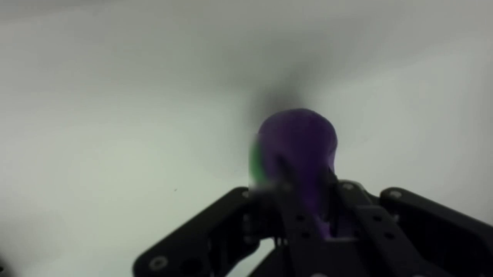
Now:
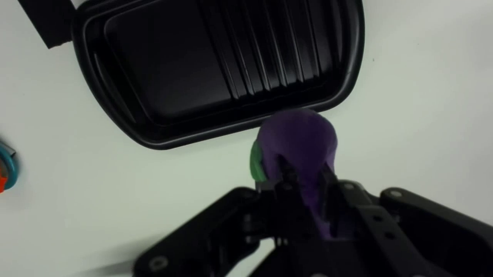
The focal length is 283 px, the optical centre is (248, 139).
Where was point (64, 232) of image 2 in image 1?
out of view
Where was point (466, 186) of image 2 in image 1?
[409, 134]
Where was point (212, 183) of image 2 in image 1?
[3, 103]
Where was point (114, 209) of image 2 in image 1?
out of view
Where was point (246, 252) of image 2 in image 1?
on the gripper
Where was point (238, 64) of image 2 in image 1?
out of view
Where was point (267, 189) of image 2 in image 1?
on the gripper
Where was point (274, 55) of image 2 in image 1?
out of view
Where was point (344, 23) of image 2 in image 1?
out of view
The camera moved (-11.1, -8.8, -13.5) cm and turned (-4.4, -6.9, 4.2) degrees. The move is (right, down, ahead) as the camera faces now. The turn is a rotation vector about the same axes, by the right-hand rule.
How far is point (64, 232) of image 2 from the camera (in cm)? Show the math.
Match in image 1: out of view, so can't triangulate
Estimated depth ≈ 43.0 cm
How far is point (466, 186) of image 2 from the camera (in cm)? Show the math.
Match in image 1: (409, 134)
Lens distortion: small
With the camera's turn undone = (409, 134) rotated by (4.4, 6.9, -4.2) degrees = (457, 97)
Disparity in y = 97 - 186 = -89 px
Pixels from centre = 97 - 139 = -42 px
Depth = (focal length · move down - pixels from centre · move ahead) / disparity = (283 · (-8.8) - (-42) · (-13.5)) / (-89) = (-2490.4 - 567) / (-89) = -3057.4 / (-89) = 34.4 cm
